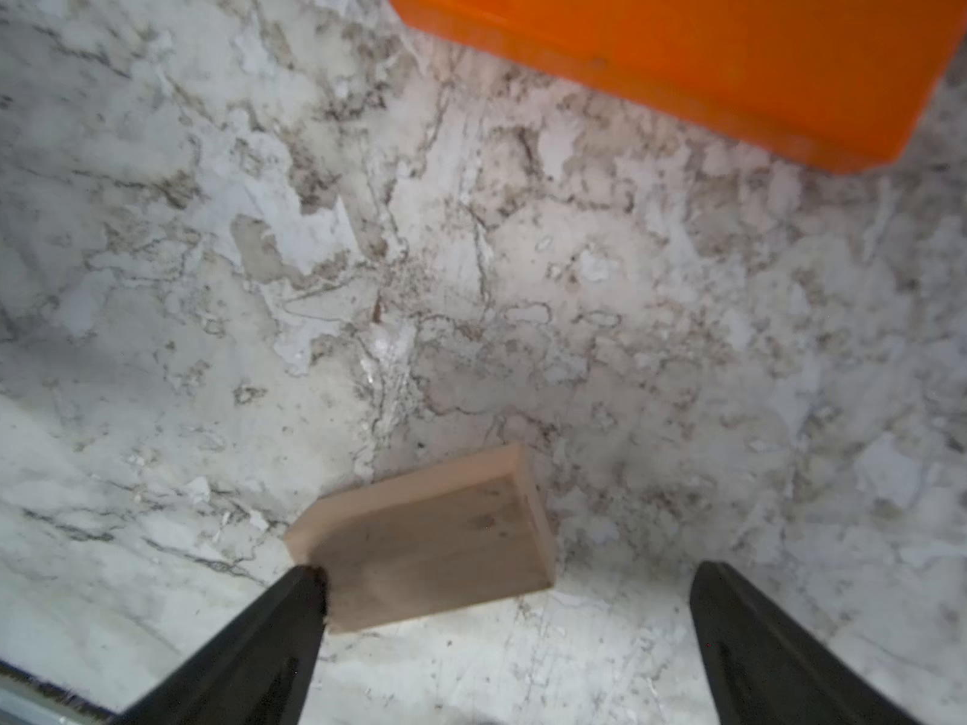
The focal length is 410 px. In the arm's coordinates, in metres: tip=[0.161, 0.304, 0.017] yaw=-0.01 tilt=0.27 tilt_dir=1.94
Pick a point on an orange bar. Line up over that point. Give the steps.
Orange bar: pixel (732, 62)
Going straight down, the gripper lands at: (501, 592)
Error right in the image ≈ 0.036 m
Error up in the image ≈ 0.098 m
Image right, in the arm's axes = (cos(yaw), sin(yaw)) = (cos(-0.01), sin(-0.01)) = (1.000, -0.010)
Image up, in the arm's axes = (-sin(yaw), cos(yaw)) = (0.010, 1.000)
Move = error right × image right + error up × image up = 0.036 × (1.000, -0.010) + 0.098 × (0.010, 1.000) = (0.037, 0.098) m
Target = tip + move = (0.161, 0.304) + (0.037, 0.098) = (0.198, 0.402) m
Length of the move = √(0.037² + 0.098²) = 0.105 m
Lined up before moving (within 0.02 m)? 0.105 ≥ 0.02, so no
